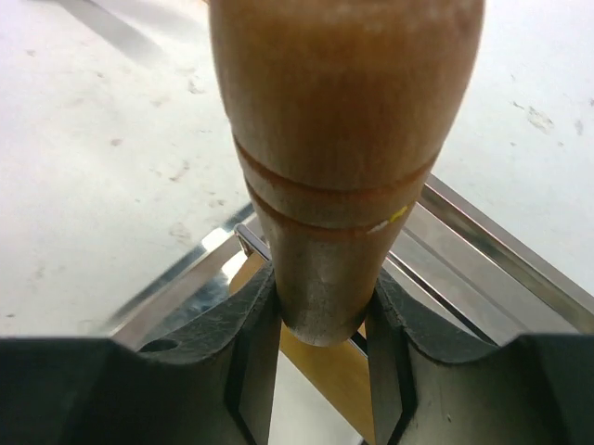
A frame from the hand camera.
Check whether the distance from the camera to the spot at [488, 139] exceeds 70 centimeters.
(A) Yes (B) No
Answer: B
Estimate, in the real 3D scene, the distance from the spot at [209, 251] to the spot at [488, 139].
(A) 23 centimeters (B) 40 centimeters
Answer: A
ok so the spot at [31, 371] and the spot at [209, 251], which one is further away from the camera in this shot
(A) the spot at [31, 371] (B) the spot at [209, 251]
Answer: B
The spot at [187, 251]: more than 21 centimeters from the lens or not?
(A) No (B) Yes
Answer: B
